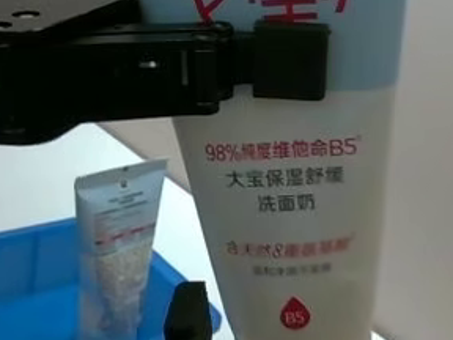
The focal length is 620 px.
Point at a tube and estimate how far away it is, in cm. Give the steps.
Position in the image: (115, 200)
Edge pixels: (79, 260), (150, 260)
Apparent span = 150 - 79 = 71 px
True span ~ 5.2 cm
Distance from the camera = focal length * true span / apparent span = 620 * 5.2 / 71 = 45.4 cm
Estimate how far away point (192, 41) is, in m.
0.13
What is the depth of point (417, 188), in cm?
57.9
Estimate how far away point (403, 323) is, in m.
0.62
